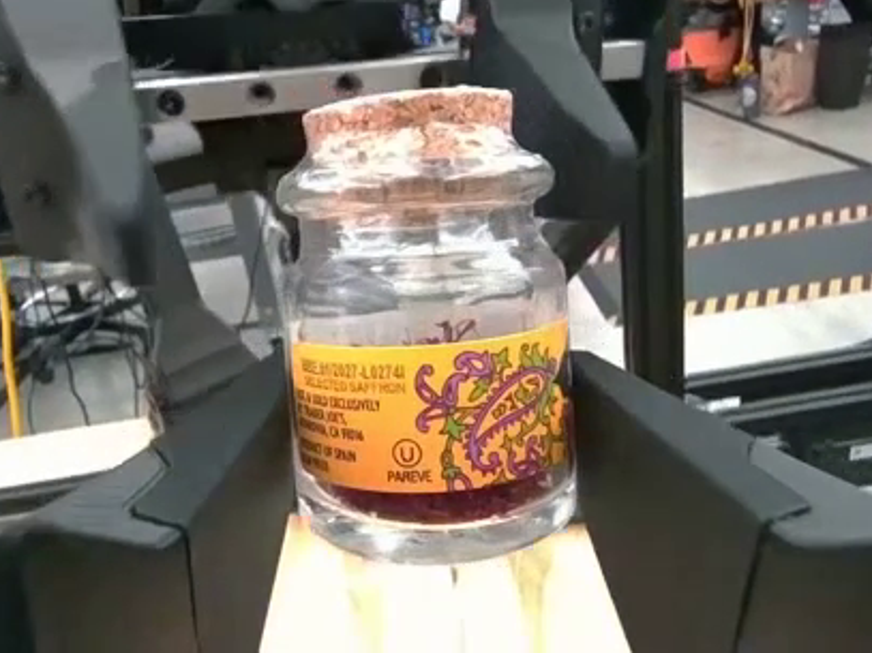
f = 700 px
Tell me if the jar would slide into a 20 mm opening without touching the sides. Return a boolean.
false
Width across the yellow label, please. Reply in plain English.
Edge to edge, the yellow label spans 18 mm.
Distance of the jar from the lens? Reply in plain English.
Relative to the camera, the jar sits at a depth of 83 mm.
Determine whether the yellow label or the jar is larger by longest dimension. Reply in plain English.
Between the yellow label and the jar, the physically larger object is the jar.
